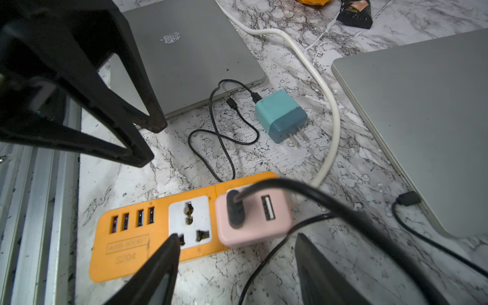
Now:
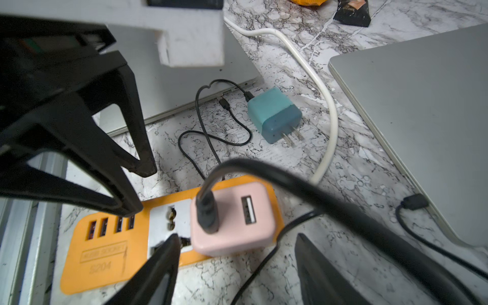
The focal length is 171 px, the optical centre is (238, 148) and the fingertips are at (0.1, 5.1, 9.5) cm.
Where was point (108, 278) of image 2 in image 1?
[133, 268]
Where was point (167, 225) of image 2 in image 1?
[185, 219]
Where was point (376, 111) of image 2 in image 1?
[376, 114]
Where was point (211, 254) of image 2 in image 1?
[232, 246]
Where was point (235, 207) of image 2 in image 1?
[257, 205]
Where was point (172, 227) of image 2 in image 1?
[190, 222]
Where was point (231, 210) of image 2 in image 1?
[254, 208]
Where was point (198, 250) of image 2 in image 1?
[223, 242]
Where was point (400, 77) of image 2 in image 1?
[399, 81]
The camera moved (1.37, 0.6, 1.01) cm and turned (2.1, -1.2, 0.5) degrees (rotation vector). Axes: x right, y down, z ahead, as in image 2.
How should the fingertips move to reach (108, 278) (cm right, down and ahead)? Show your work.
In image 1: (133, 268)
Lens distortion: small
Without the rotation = (133, 268) rotated by (-2.1, 1.2, -0.5) degrees = (136, 277)
Disparity in x = 136 - 108 = 28 px
Pixels from centre = 136 - 238 = -102 px
Depth = (focal length * move right - pixels from centre * move ahead) / disparity = (171 * 1.37 - (-102) * 1.01) / 28 = (234.27 - (-103.02)) / 28 = 337.29 / 28 = 12.0 cm
Right of the camera ~ -9.1 cm
Down from the camera ~ 8.6 cm
Offset = (right, down, depth) - fingertips = (-9.1, 8.6, 12.0) - (0.1, 5.1, 9.5) = (-9.2, 3.5, 2.5) cm
Would the fingertips close on that exact spot? no
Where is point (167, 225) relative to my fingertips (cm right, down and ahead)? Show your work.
In image 1: (185, 219)
Lens distortion: small
Without the rotation = (185, 219) rotated by (-2.1, 1.2, -0.5) degrees = (189, 226)
Disparity in x = 189 - 167 = 22 px
Pixels from centre = 189 - 238 = -49 px
Depth = (focal length * move right - pixels from centre * move ahead) / disparity = (171 * 1.37 - (-49) * 1.01) / 22 = (234.27 - (-49.49)) / 22 = 283.76 / 22 = 12.9 cm
Right of the camera ~ -5.3 cm
Down from the camera ~ 5.4 cm
Offset = (right, down, depth) - fingertips = (-5.3, 5.4, 12.9) - (0.1, 5.1, 9.5) = (-5.4, 0.3, 3.4) cm
Would the fingertips close on that exact spot? no
